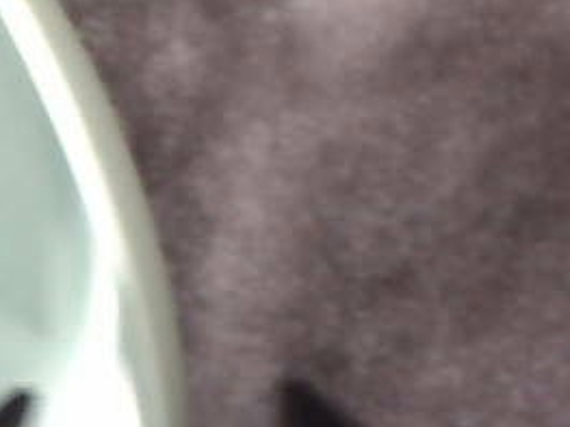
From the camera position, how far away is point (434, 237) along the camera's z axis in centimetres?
11.1

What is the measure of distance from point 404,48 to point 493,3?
1.0 cm

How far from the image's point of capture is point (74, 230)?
13.6cm

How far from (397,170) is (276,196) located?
1.5cm

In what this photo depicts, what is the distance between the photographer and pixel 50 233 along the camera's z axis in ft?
0.453

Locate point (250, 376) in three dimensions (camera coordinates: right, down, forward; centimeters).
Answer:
(-0.4, 2.1, 12.5)

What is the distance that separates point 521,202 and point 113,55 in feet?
0.169

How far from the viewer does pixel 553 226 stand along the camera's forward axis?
105mm

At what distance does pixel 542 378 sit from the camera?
0.110m

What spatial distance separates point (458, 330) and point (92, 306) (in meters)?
0.054

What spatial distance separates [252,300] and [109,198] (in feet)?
0.072

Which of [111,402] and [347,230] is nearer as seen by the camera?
[347,230]

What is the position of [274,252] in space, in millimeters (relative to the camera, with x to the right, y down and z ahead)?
(-1, 5, 119)

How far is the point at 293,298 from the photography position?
0.120 metres

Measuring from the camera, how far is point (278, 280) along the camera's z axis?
0.393 ft

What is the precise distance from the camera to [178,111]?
119 mm

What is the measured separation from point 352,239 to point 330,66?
0.020 metres

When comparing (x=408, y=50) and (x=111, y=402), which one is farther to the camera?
(x=111, y=402)

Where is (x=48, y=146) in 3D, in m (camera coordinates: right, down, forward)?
(-0.033, -0.009, 0.134)

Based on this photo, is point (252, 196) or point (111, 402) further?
point (111, 402)

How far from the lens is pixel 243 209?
11.9 centimetres
